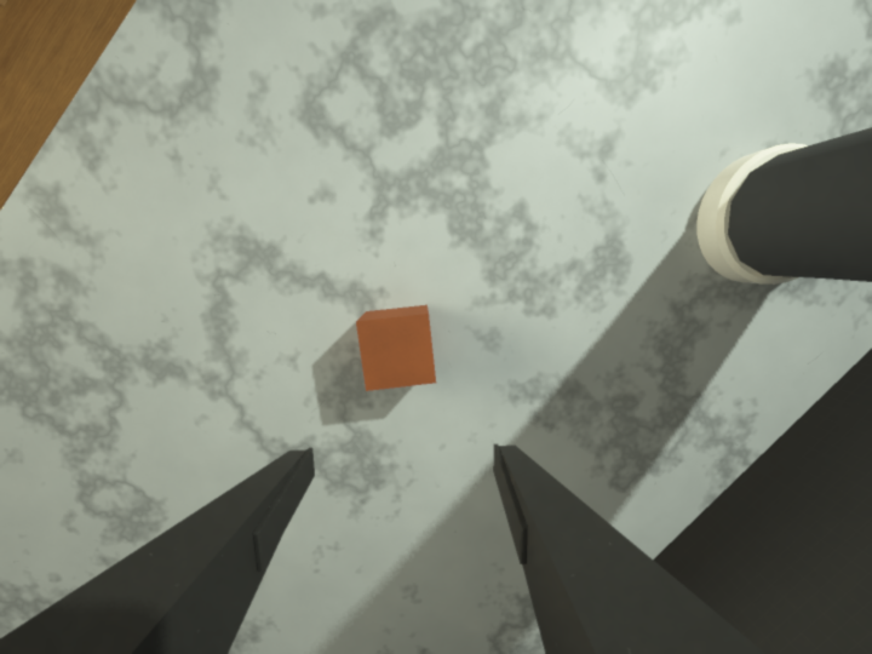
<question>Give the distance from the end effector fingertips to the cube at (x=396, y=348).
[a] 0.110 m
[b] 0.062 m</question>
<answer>[a]</answer>
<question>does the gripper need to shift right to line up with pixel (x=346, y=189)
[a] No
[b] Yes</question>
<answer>[a]</answer>
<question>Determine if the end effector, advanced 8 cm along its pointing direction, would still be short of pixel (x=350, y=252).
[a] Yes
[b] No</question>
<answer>[a]</answer>
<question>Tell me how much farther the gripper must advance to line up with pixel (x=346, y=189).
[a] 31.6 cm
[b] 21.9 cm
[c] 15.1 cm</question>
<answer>[c]</answer>
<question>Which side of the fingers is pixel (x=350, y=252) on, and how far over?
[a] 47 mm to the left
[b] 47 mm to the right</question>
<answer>[a]</answer>
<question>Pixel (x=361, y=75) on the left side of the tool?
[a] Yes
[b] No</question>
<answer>[a]</answer>
